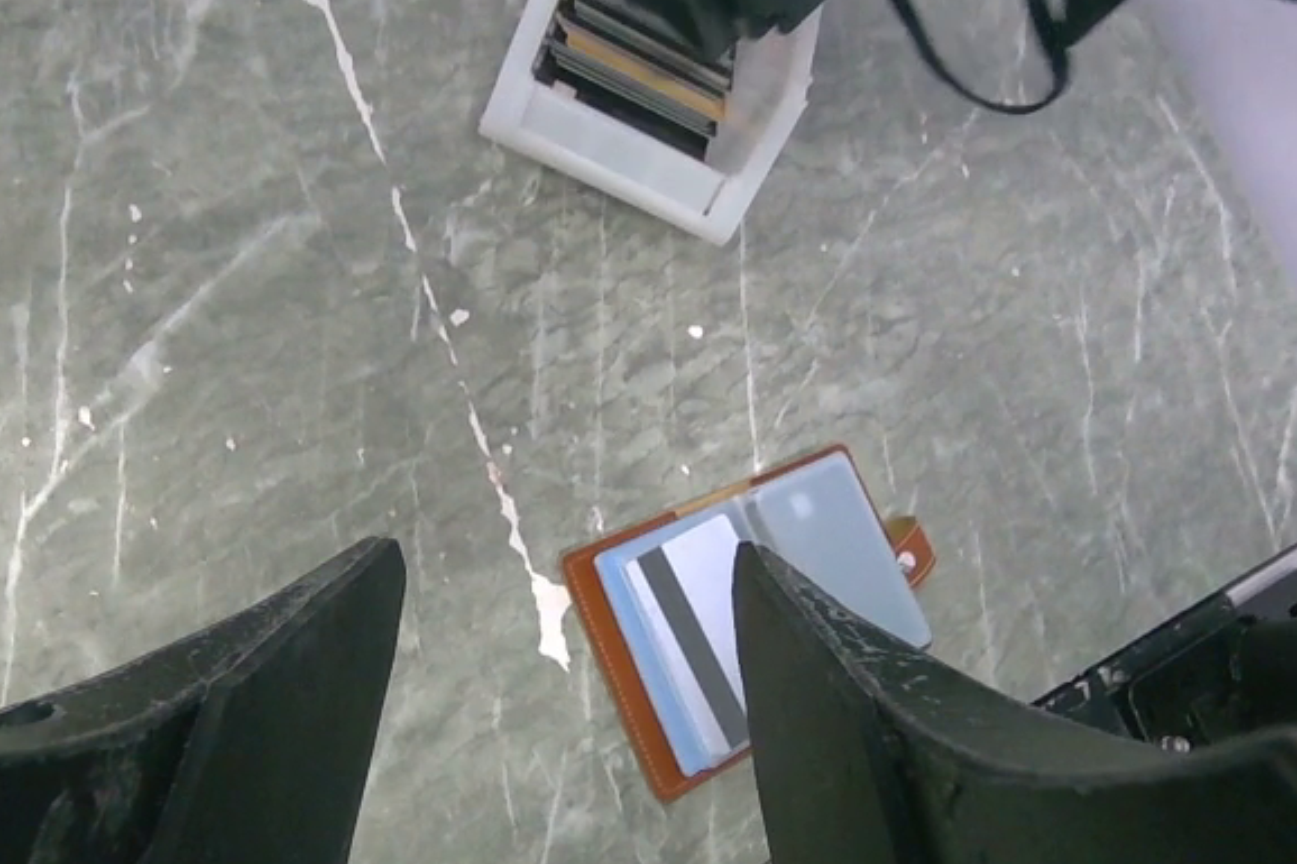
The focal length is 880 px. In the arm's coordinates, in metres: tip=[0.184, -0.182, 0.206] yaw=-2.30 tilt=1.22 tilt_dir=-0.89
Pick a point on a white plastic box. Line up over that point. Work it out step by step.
White plastic box: pixel (530, 117)
Spot straight below the gripper: (404, 659)
Gap right in the picture ≈ 0.029 m
Gap up in the picture ≈ 0.220 m
Picture right, in the arm's axes = (cos(yaw), sin(yaw)) = (cos(-2.30), sin(-2.30)) = (-0.666, -0.746)
Picture up, in the arm's axes = (-sin(yaw), cos(yaw)) = (0.746, -0.666)
Move = gap right · picture right + gap up · picture up = 0.029 · (-0.666, -0.746) + 0.220 · (0.746, -0.666) = (0.145, -0.168) m
Target = tip + move = (0.184, -0.182) + (0.145, -0.168) = (0.329, -0.350) m
Length of the move = √(0.145² + (-0.168)²) = 0.222 m
Lined up already (within 0.02 m)? 0.222 ≥ 0.02, so no
